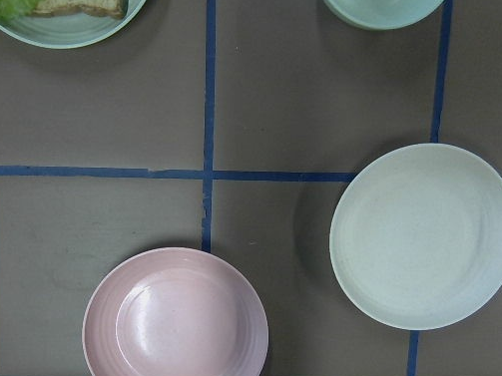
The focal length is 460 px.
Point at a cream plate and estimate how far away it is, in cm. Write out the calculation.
Pixel: (424, 236)
Edges: (424, 144), (424, 330)
Apparent size = 330 − 144 = 186 px
True size ≈ 20.3 cm
Distance from the camera = focal length × true size ÷ apparent size = 460 × 20.3 ÷ 186 = 50.2 cm
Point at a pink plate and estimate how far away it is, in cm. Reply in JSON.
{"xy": [177, 334], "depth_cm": 52.4}
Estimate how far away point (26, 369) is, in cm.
53.0
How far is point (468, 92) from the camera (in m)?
0.493
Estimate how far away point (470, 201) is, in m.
0.501
